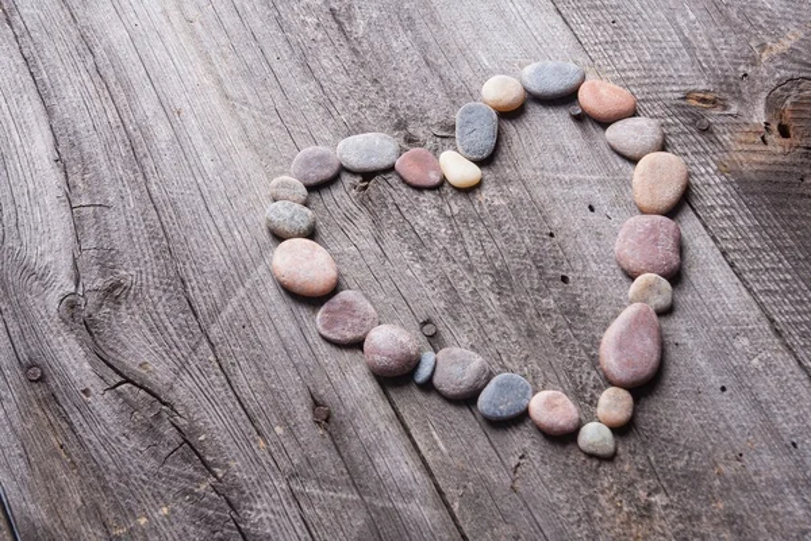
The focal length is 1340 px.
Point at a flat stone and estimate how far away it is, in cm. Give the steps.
Location: (631, 348)
Edge pixels: (622, 387), (644, 304)
Apparent size = sqrt((644 - 622)**2 + (387 - 304)**2) = 86 px
Real size ~ 4.7 cm
Depth = focal length * real size / apparent size = 1340 * 4.7 / 86 = 73.2 cm
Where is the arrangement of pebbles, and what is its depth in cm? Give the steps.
Location: (460, 171)
Edge pixels: (269, 227), (679, 268)
Apparent size = sqrt((679 - 269)**2 + (268 - 227)**2) = 412 px
Real size ~ 23.2 cm
Depth = focal length * real size / apparent size = 1340 * 23.2 / 412 = 75.5 cm
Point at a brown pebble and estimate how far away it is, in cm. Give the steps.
Location: (304, 268)
Edge pixels: (273, 252), (335, 284)
Apparent size = sqrt((335 - 273)**2 + (284 - 252)**2) = 70 px
Real size ~ 3.9 cm
Depth = focal length * real size / apparent size = 1340 * 3.9 / 70 = 74.7 cm
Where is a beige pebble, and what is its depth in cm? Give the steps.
Location: (660, 181)
Edge pixels: (645, 213), (672, 154)
Apparent size = sqrt((672 - 645)**2 + (213 - 154)**2) = 65 px
Real size ~ 3.7 cm
Depth = focal length * real size / apparent size = 1340 * 3.7 / 65 = 76.3 cm
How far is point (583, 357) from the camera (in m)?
0.744
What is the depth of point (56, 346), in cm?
74.7
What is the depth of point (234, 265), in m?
0.766
